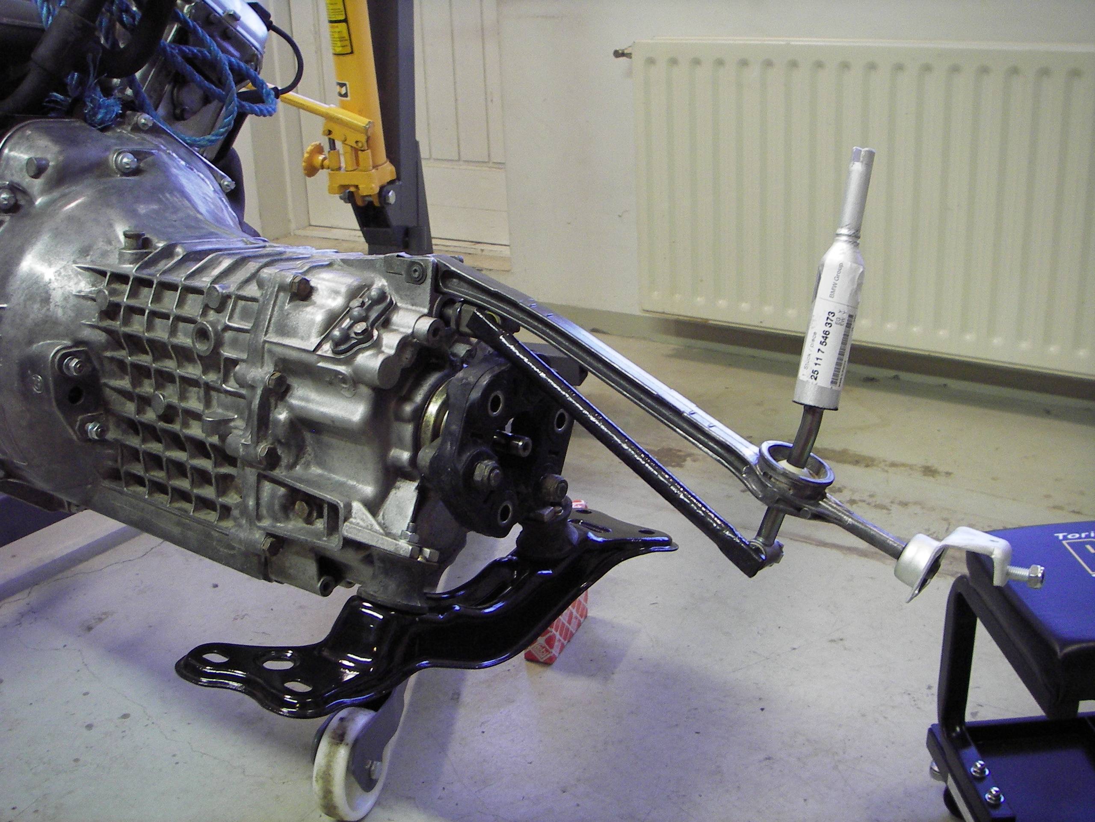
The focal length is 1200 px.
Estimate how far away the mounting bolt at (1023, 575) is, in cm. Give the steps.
Opposite edges: (1007, 576), (1044, 576)
Actual span ≈ 2.2 cm
Span in pixels = 1044 − 1007 = 37 px
Distance from the camera = focal length × actual span ÷ span in pixels = 1200 × 2.2 ÷ 37 = 71.4 cm
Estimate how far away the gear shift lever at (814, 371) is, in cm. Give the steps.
Opposite edges: (872, 149), (767, 546)
Actual span ≈ 24.1 cm
Span in pixels = √((872 − 767)² + (546 − 149)²) = 411 px
Distance from the camera = focal length × actual span ÷ span in pixels = 1200 × 24.1 ÷ 411 = 70.4 cm
